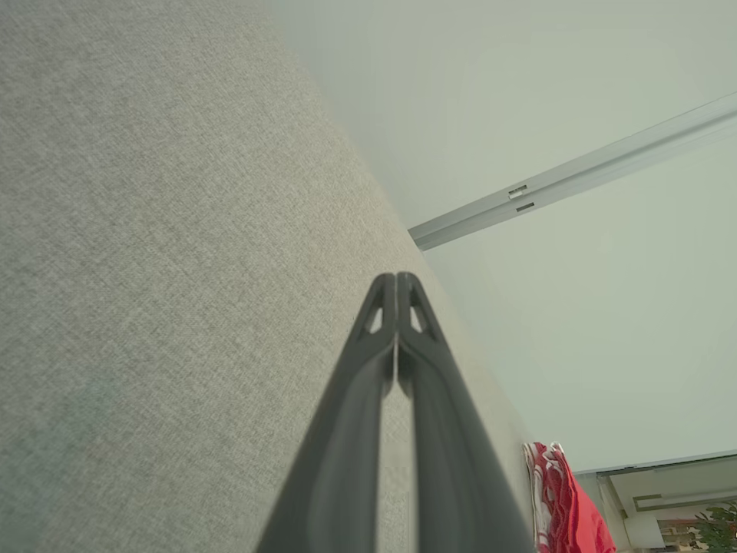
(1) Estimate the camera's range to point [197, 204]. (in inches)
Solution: 7.2in
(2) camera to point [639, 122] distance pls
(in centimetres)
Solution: 57.8cm
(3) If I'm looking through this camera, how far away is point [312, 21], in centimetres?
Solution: 57.1cm
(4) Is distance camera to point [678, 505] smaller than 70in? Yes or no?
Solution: No
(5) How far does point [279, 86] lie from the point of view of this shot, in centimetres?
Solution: 28.4cm
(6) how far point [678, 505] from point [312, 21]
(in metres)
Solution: 4.815m
